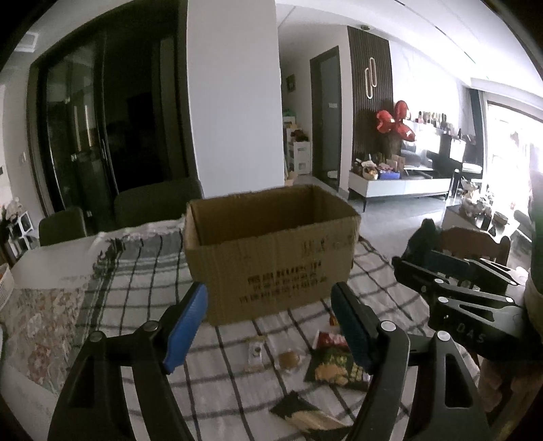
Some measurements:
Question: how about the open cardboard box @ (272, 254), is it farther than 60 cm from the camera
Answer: no

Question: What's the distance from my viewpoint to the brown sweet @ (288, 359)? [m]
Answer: Looks like 0.236 m.

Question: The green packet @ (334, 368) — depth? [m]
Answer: 0.216 m or so.

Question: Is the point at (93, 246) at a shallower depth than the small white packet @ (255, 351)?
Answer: no

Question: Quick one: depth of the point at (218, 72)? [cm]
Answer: Close to 101.5 cm.

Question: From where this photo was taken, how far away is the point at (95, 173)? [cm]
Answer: Roughly 118.2 cm from the viewpoint.

